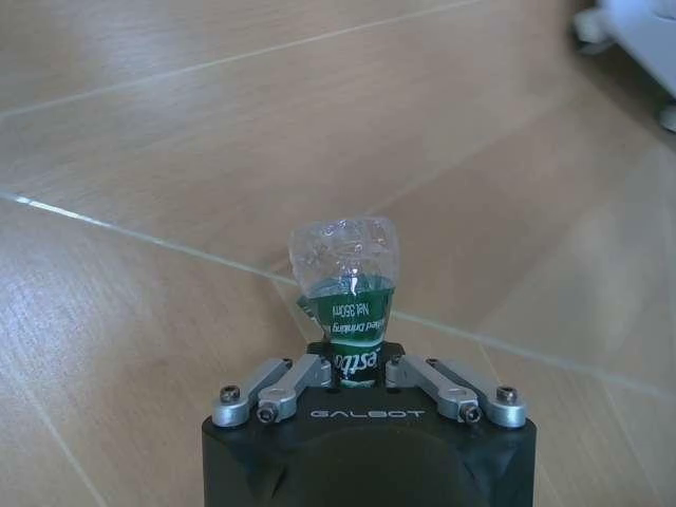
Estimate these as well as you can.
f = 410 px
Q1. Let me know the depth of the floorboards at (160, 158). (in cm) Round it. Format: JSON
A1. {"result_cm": 25}

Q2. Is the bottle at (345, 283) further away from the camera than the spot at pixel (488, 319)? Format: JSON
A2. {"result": false}

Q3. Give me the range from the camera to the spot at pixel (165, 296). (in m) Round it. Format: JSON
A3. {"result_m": 0.24}

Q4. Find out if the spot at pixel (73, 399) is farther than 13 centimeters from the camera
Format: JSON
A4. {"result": true}

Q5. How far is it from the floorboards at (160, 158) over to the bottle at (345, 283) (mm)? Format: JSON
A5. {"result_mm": 148}

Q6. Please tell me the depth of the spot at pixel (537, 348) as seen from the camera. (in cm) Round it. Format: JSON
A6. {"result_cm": 40}

